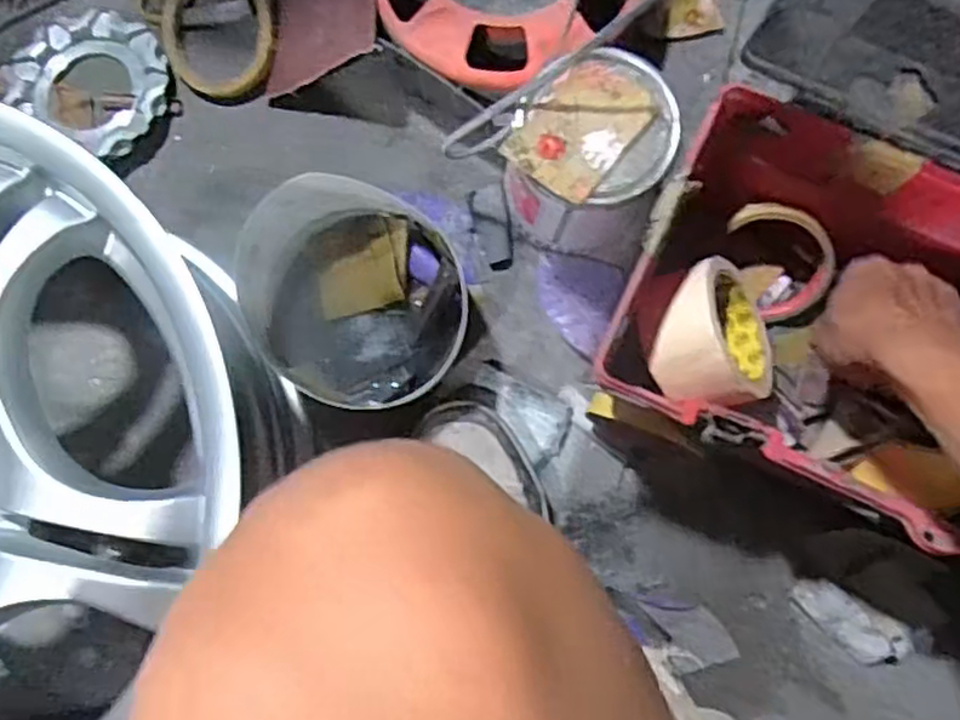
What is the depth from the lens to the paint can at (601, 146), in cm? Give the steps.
Edge pixels: (625, 51), (548, 252)
Real size parallel to the image plane ≈ 15.1 cm
Apparent size = √((625 - 548)² + (252 - 51)²) = 215 px
Focal length ≈ 780 px
Depth = focal length × real size / apparent size = 780 × 15.1 / 215 = 54.8 cm
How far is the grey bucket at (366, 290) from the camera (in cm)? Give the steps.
Edge pixels: (348, 176), (348, 411)
Real size parallel to the image plane ≈ 17.2 cm
Apparent size = 411 - 176 = 235 px
Depth = focal length × real size / apparent size = 780 × 17.2 / 235 = 57.1 cm
